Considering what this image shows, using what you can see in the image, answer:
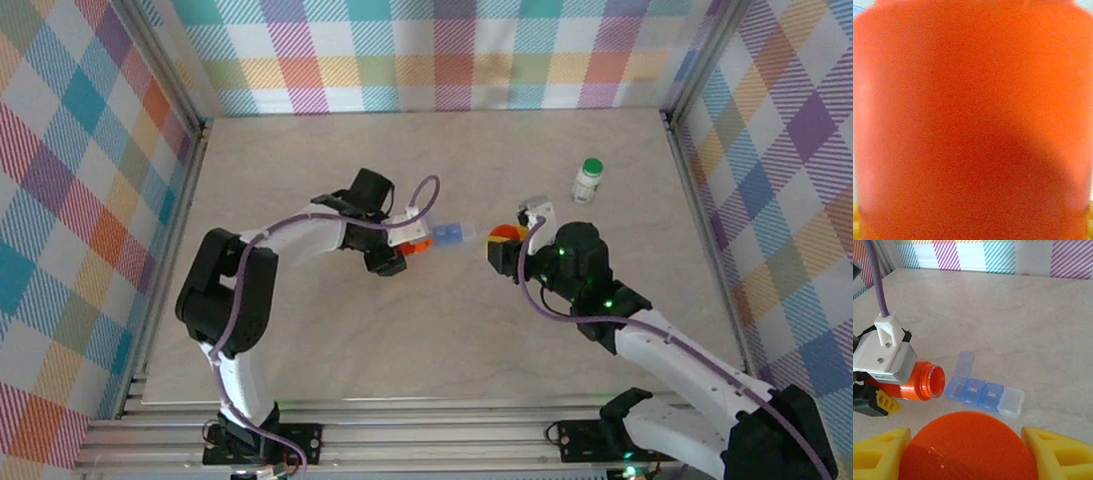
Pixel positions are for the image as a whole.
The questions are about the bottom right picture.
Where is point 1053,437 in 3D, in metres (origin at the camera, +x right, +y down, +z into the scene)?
(0.030, 0.029, 0.080)

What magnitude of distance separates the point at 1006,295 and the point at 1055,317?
0.135m

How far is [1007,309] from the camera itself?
0.467m

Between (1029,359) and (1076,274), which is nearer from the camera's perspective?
(1029,359)

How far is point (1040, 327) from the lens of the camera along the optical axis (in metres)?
0.408

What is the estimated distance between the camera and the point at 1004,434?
0.076m

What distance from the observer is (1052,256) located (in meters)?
0.492

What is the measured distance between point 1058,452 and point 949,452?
0.036m

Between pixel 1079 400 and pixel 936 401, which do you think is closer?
pixel 1079 400

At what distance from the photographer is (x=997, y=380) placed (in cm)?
34.4

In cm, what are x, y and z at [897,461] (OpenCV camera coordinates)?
(-2.3, 3.1, 6.2)

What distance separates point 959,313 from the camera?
489 mm

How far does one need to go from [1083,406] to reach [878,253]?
0.813 m

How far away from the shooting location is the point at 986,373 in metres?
0.357

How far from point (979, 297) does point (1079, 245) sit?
0.233 metres

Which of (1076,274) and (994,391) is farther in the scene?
(1076,274)

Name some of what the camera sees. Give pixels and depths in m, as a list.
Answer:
- blue pill box (983, 392): 0.306 m
- round orange cap (969, 451): 0.072 m
- bottle (922, 382): 0.244 m

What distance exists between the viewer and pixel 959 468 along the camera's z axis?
0.061 m
